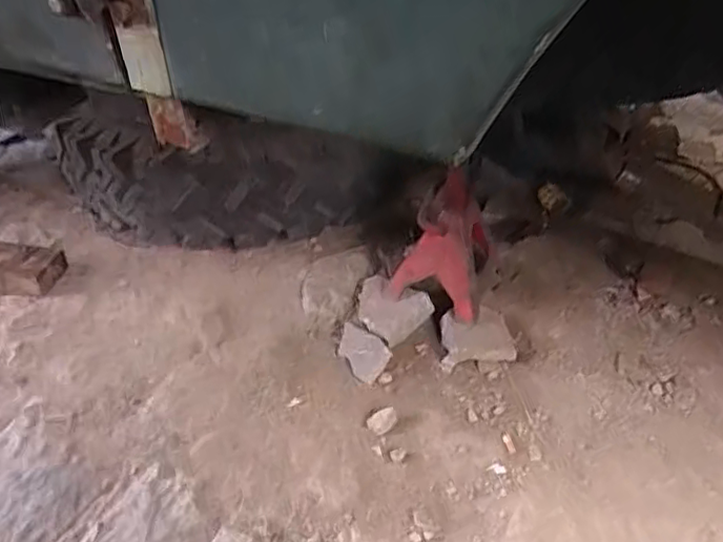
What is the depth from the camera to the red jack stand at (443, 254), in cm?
108.1
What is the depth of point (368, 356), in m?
1.07
